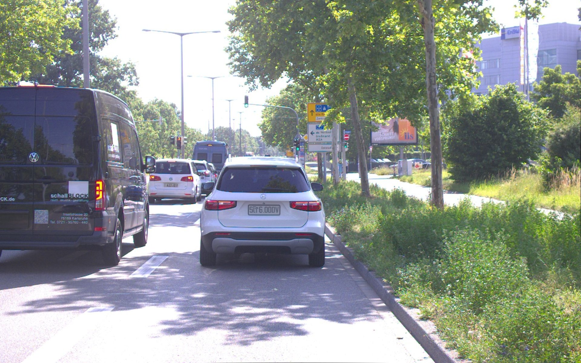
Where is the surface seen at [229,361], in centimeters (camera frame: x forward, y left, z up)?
(801, 46, -141)

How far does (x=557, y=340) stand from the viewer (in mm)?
7185

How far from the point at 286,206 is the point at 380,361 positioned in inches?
260

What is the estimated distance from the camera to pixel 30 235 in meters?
13.6

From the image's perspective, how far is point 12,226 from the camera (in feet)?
45.2

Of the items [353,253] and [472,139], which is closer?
[353,253]

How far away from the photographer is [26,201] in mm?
13706

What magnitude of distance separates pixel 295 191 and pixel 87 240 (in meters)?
2.95

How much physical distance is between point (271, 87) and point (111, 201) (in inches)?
2033

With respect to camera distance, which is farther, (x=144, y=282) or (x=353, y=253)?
(x=353, y=253)

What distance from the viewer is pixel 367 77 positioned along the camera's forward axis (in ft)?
110

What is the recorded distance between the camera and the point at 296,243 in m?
14.3

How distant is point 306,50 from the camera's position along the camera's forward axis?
51.6 meters

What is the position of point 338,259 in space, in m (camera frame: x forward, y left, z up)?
(16.56, -0.79, -1.29)

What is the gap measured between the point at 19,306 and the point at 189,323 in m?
2.09

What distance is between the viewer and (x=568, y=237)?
46.1ft

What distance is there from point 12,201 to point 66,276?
1227 mm

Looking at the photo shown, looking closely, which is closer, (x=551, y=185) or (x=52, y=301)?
(x=52, y=301)

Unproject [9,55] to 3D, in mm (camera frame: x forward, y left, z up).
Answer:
(50221, 13532, 5904)

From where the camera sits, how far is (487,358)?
23.4 ft

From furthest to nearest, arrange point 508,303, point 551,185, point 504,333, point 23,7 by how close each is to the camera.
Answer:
point 23,7
point 551,185
point 508,303
point 504,333

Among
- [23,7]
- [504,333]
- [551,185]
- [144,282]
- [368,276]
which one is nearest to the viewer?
[504,333]

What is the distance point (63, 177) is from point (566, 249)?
6.57 meters
